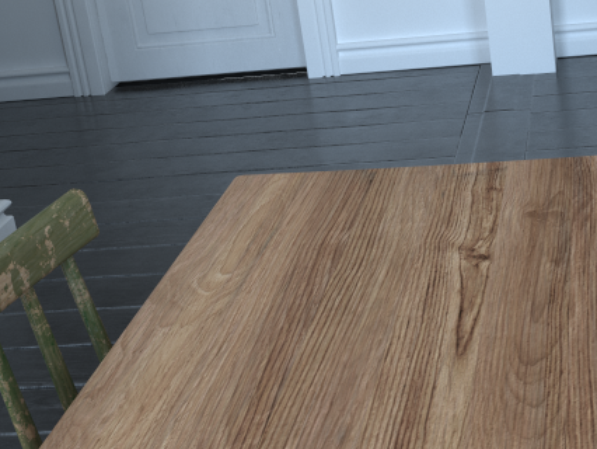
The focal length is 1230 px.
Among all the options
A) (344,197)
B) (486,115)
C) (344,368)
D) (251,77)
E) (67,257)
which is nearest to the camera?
(344,368)

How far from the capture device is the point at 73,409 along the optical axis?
1.11m

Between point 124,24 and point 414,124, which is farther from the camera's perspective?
point 124,24

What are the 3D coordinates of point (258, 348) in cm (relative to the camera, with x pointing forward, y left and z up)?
(116, 3, -11)

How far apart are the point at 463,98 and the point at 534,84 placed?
0.26 meters

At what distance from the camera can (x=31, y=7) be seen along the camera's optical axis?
4.77 metres

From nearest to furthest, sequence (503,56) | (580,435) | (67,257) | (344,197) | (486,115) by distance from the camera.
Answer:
(580,435)
(67,257)
(344,197)
(486,115)
(503,56)

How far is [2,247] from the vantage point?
1215 millimetres

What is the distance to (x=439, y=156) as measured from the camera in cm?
363

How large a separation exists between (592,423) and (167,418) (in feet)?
1.15

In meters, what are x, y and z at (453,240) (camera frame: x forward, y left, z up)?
(1.31, -0.16, -0.02)

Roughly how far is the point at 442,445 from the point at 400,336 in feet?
0.61

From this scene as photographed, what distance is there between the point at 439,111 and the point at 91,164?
3.69 feet

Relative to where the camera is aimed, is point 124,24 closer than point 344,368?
No

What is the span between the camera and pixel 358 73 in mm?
4570

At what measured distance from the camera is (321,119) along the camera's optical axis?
13.5 feet

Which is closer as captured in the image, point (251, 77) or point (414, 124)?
point (414, 124)

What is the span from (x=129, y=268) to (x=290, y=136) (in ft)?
3.14

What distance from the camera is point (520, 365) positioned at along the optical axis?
41.4 inches

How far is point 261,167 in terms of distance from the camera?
12.4 ft

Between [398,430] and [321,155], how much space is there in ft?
9.26

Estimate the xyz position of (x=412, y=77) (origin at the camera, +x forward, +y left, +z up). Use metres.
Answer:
(4.42, -0.41, 0.53)

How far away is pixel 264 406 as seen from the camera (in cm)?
106
